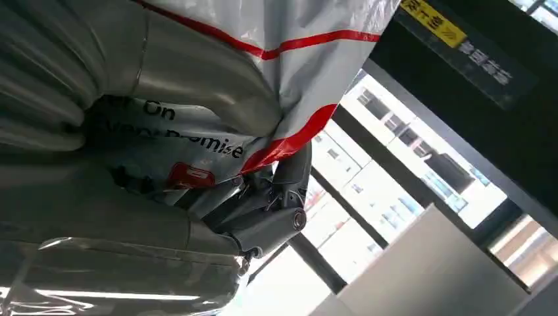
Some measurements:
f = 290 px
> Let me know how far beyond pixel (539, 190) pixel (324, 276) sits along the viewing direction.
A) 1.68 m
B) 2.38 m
B
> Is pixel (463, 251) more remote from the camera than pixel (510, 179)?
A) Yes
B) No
A
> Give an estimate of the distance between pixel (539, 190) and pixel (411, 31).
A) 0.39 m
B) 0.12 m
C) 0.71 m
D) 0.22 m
D
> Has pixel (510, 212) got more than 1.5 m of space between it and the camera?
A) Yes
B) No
A
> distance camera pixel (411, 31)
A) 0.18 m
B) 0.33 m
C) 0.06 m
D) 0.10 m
B
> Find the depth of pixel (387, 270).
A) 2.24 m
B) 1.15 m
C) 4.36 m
A
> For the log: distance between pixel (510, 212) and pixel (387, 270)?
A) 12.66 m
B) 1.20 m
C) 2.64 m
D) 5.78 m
B
